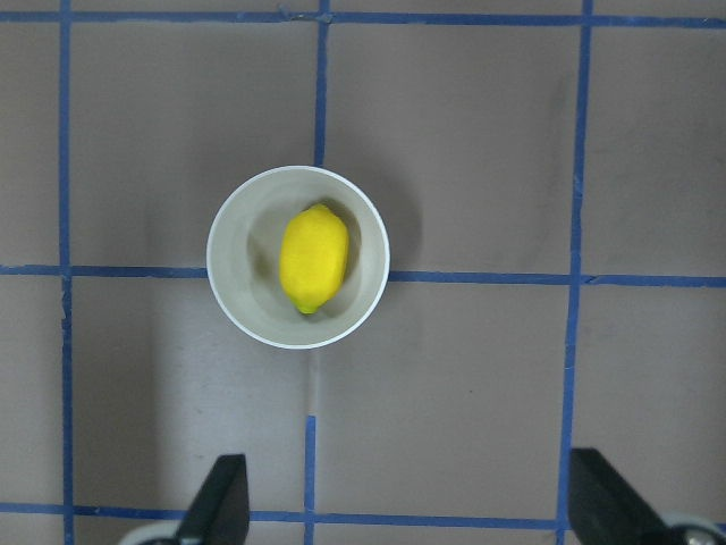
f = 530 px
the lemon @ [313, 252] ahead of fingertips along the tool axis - 287 mm.
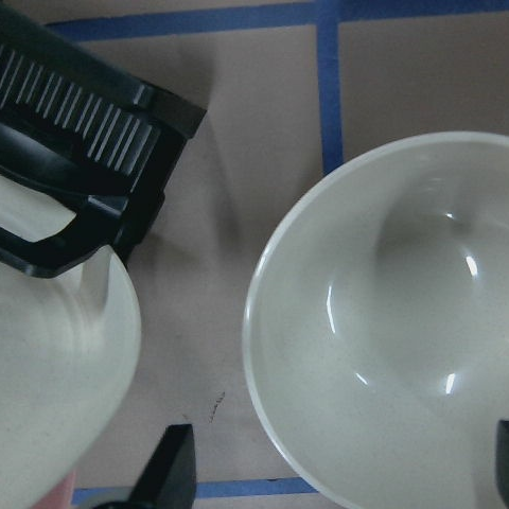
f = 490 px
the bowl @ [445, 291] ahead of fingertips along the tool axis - 90 mm.
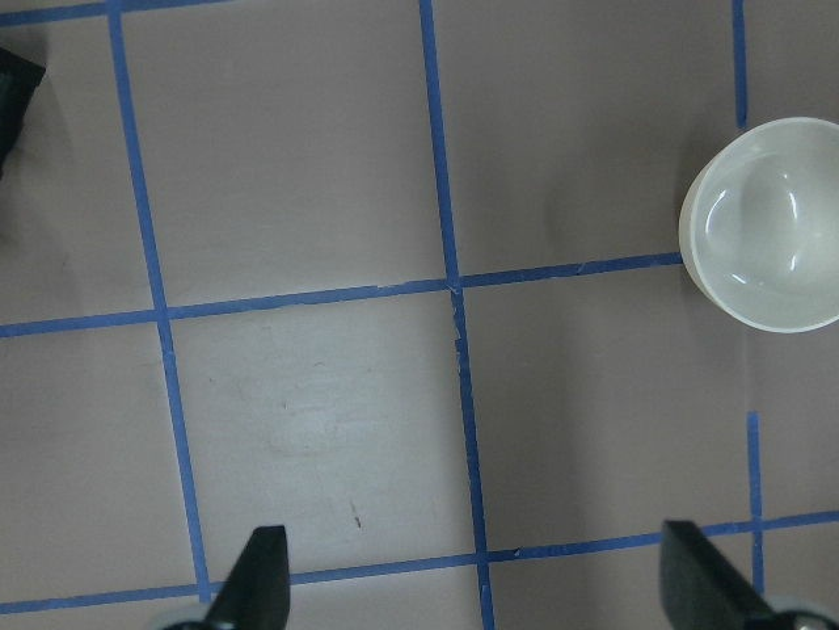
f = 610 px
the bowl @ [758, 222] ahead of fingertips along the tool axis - 346 mm.
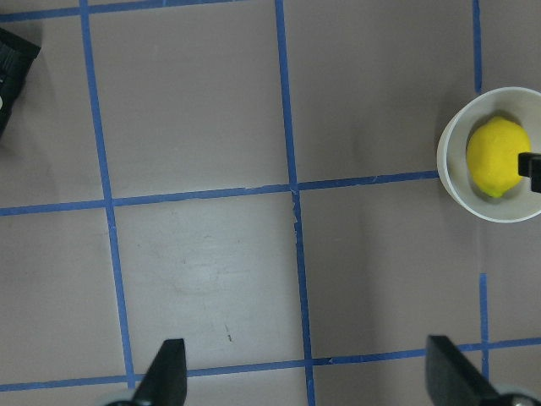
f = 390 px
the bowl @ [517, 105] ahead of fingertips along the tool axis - 314 mm.
